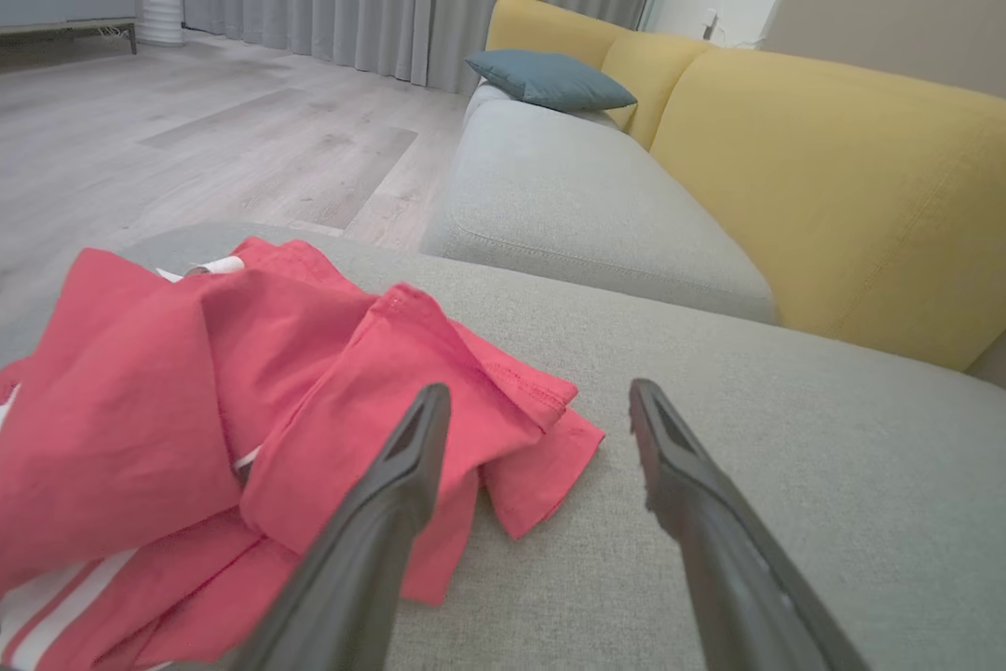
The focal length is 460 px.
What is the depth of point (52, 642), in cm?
13.0
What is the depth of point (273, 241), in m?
0.421
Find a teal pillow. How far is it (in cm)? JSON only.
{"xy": [550, 82], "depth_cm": 150.9}
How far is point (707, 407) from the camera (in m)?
0.343
